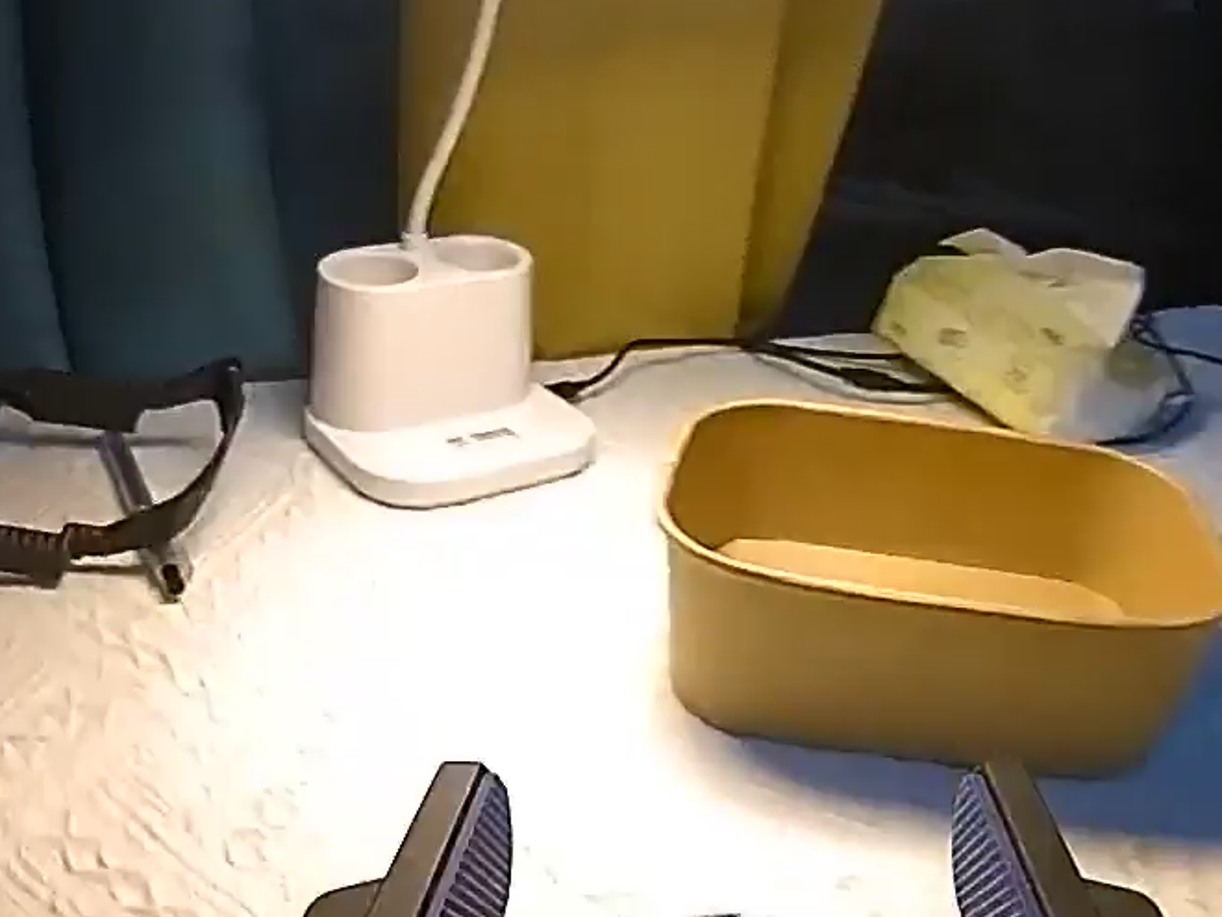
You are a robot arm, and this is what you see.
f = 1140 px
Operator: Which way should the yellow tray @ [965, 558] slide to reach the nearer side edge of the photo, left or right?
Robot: right
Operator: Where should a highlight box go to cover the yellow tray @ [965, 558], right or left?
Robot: right
